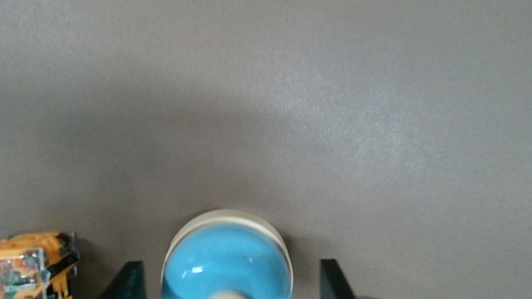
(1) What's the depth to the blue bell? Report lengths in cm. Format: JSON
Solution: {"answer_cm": 14}
